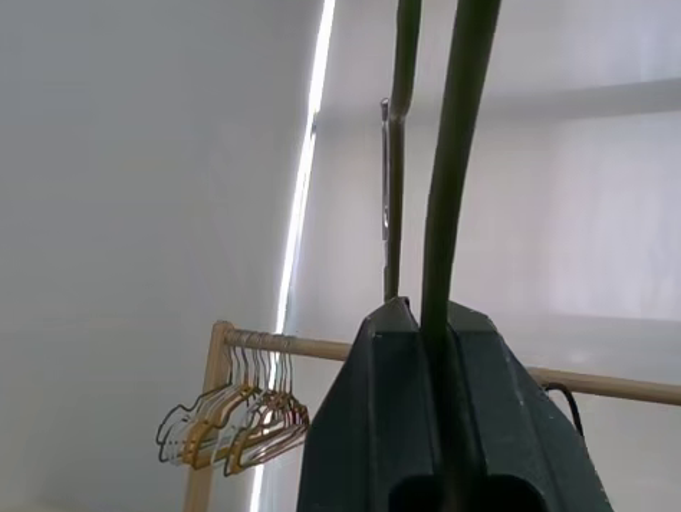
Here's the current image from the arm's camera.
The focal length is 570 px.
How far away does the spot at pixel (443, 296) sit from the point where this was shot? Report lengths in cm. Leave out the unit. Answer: 7.7
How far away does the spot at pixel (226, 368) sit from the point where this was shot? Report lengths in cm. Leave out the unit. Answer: 91.2
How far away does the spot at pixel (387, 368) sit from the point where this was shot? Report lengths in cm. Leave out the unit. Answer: 7.0
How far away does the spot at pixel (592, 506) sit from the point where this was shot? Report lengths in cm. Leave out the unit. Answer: 5.9
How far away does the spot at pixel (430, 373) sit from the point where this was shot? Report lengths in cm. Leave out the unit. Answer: 7.0
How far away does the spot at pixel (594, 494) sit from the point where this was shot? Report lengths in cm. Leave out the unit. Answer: 6.0
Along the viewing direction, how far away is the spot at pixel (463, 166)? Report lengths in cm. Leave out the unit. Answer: 6.8
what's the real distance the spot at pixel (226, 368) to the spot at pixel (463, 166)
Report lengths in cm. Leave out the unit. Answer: 88.8
